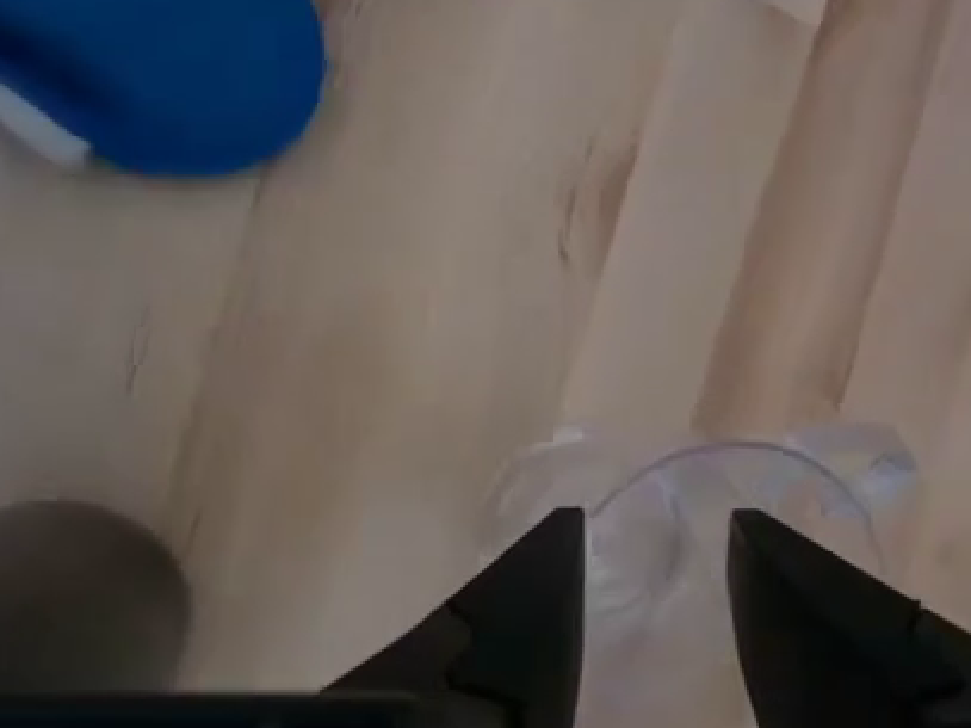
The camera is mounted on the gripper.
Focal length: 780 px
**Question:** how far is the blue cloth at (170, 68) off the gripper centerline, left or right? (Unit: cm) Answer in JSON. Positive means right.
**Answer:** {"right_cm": -10.6}

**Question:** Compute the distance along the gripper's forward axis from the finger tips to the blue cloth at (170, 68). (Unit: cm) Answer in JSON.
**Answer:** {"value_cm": 9.2}

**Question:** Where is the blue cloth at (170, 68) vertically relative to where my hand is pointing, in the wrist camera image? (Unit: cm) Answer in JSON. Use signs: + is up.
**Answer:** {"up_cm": 7.1}

